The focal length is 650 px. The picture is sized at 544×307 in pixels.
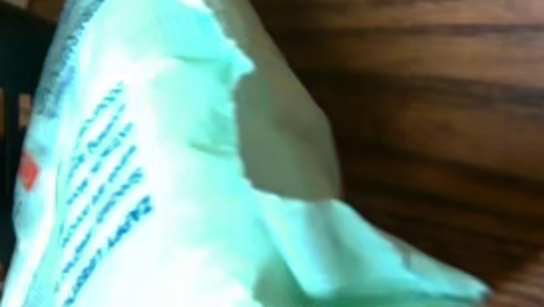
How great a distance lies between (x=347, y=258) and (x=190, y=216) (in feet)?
0.053

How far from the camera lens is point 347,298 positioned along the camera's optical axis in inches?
2.63

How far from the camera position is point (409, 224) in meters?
0.100

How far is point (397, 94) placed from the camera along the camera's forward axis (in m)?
0.097

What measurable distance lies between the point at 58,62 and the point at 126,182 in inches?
1.06

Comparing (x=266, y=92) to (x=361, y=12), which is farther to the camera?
(x=361, y=12)

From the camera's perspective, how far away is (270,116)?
2.86 inches

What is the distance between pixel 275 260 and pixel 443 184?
3.9 centimetres

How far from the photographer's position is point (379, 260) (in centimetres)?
6.8

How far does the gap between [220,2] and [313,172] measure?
24 mm

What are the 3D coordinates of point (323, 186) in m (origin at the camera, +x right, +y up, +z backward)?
(0.005, -0.003, -0.071)

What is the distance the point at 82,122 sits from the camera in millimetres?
75

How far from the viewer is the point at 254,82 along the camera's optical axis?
0.242 feet

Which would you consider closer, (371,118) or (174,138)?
(174,138)

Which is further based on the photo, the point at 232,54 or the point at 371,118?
the point at 371,118

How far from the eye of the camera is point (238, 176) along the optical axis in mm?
66

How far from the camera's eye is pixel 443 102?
9.3 cm

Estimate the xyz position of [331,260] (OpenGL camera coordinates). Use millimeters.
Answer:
(5, -10, -66)

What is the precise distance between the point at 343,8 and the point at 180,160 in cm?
4.4

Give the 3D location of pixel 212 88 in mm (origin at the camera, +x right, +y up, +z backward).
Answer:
(-7, 7, -71)

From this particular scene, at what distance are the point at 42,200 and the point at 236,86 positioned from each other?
1.40 inches
